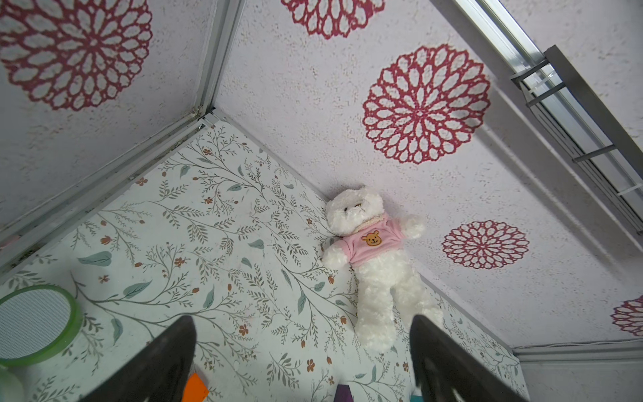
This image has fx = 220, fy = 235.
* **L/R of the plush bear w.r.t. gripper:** Right.
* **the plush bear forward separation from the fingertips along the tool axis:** 31.0 centimetres.
